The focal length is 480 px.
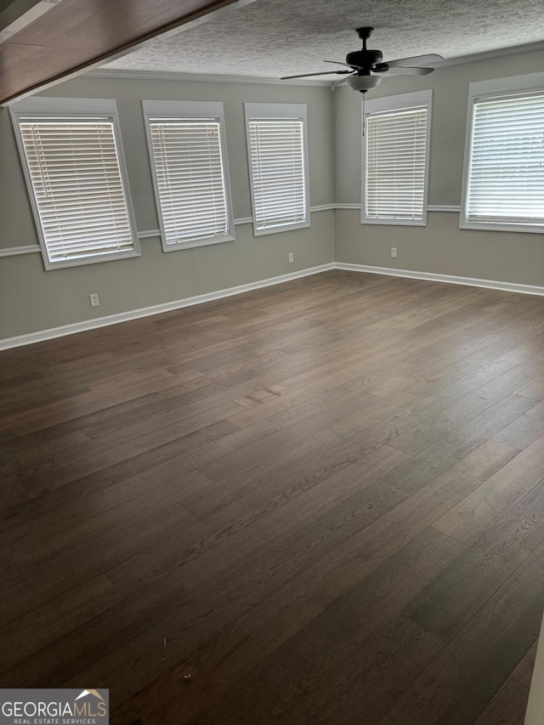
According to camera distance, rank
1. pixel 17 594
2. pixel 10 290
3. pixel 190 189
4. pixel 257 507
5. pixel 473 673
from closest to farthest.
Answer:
pixel 473 673
pixel 17 594
pixel 257 507
pixel 10 290
pixel 190 189

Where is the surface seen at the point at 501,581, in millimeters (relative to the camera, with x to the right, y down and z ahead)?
(896, 855, 1868)

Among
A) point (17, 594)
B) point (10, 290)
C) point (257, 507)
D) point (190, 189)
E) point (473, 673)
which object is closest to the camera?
point (473, 673)

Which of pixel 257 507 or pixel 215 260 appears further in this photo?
pixel 215 260

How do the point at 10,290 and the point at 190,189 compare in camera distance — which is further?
the point at 190,189

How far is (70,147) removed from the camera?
4.76 m

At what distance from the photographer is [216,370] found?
162 inches

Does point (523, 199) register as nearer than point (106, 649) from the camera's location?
No

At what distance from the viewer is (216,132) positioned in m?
5.73

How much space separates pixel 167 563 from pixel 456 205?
5.54 m

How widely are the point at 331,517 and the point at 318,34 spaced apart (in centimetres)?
379

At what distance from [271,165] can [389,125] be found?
1646mm

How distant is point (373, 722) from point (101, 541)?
135cm

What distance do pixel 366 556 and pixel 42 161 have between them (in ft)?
15.1

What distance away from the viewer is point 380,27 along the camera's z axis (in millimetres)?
3809

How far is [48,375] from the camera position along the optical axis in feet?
13.7

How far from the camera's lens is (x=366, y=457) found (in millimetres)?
2723

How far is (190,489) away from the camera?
2537 mm

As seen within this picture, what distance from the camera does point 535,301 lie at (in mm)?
5387

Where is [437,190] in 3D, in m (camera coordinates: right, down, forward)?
(2.10, -2.18, 6.09)

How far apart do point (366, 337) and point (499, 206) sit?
101 inches

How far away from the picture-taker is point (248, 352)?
14.6 feet

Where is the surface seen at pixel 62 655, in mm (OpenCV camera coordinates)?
(-727, 1018, 1664)
